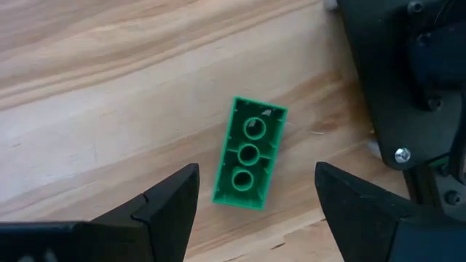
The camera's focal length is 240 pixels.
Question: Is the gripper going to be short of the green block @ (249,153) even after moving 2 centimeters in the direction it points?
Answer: yes

